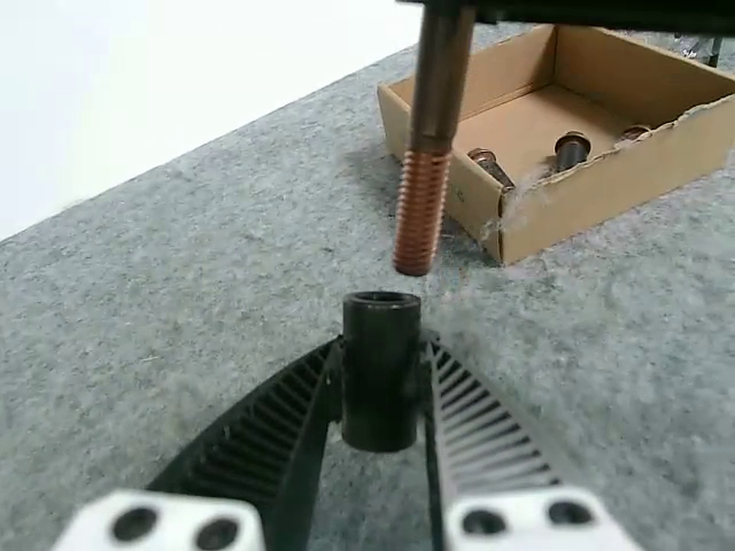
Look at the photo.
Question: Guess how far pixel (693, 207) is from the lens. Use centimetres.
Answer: 28 cm

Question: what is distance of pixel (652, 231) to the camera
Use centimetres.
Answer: 27 cm

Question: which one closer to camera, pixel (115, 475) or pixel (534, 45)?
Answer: pixel (115, 475)

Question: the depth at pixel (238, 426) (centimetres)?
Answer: 10 cm

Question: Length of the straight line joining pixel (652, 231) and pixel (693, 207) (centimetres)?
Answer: 3 cm

